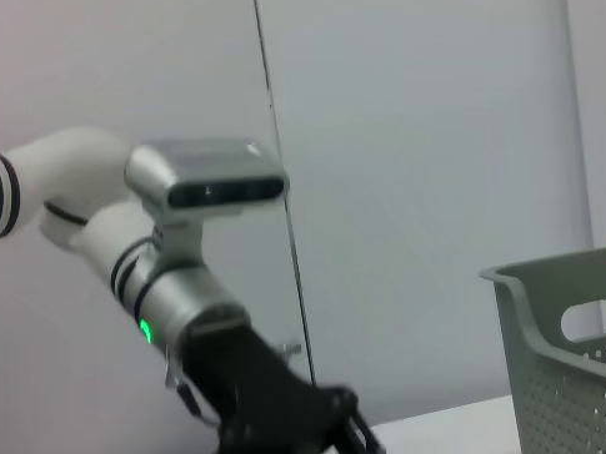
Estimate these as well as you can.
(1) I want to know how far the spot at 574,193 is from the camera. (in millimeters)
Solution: 905 millimeters
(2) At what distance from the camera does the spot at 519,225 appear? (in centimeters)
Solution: 89.9 centimeters
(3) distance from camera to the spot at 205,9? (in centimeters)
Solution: 82.8 centimeters
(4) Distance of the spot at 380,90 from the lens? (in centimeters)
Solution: 86.3 centimeters
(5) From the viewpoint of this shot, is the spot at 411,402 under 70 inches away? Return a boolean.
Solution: True
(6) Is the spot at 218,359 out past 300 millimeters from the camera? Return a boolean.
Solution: True
